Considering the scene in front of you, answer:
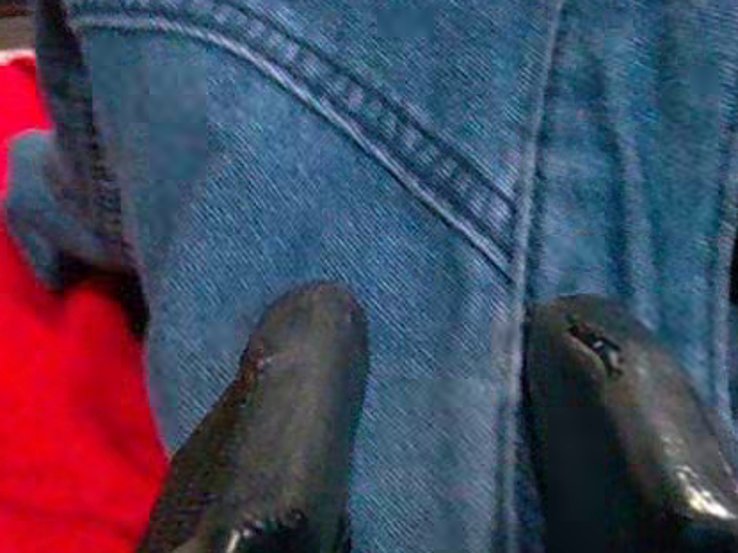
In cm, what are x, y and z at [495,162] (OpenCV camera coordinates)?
(2.0, -1.8, 11.5)

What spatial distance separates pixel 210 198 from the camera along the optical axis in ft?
0.39

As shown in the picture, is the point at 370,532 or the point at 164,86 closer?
the point at 370,532

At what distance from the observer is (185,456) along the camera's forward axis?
0.229ft

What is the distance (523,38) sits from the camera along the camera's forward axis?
0.12 meters

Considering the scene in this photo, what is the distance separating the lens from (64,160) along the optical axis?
0.19 metres

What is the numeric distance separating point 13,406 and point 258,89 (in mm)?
172

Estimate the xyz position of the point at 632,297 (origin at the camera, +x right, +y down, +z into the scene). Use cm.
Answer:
(3.9, 0.3, 10.8)

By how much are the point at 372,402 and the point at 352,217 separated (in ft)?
0.10

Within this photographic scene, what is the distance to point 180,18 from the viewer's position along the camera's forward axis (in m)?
0.13

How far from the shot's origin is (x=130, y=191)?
135mm

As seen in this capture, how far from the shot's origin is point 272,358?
0.264 feet

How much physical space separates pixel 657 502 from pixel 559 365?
0.087 feet

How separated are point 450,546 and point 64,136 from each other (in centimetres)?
14.0

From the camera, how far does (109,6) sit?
0.13 meters

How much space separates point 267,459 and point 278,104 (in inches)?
2.89

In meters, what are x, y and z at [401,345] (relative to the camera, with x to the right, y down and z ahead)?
(0.005, 0.010, 0.109)

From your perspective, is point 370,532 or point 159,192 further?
point 159,192

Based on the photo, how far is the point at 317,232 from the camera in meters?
0.12

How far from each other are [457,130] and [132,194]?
6.1 cm
